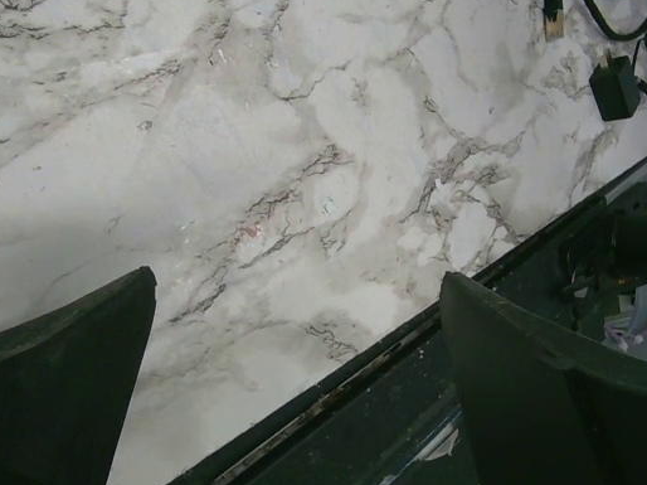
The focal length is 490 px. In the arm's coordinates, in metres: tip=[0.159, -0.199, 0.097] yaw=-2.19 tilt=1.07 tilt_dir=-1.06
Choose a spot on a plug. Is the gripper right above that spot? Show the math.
Plug: pixel (612, 83)
Spot straight below the gripper: (183, 271)
Offset right in the image ≈ 0.399 m
Offset up in the image ≈ 0.158 m
Image right, in the arm's axes = (cos(yaw), sin(yaw)) = (cos(-2.19), sin(-2.19)) = (-0.580, -0.814)
Image up, in the arm's axes = (-sin(yaw), cos(yaw)) = (0.814, -0.580)
Move = offset right * image right + offset up * image up = 0.399 * (-0.580, -0.814) + 0.158 * (0.814, -0.580) = (-0.103, -0.416) m
New position = tip + move = (0.159, -0.199) + (-0.103, -0.416) = (0.056, -0.615) m
Length of the move = sqrt((-0.103)^2 + (-0.416)^2) = 0.429 m
Lined up (within 0.02 m)? 0.429 >= 0.02, so no
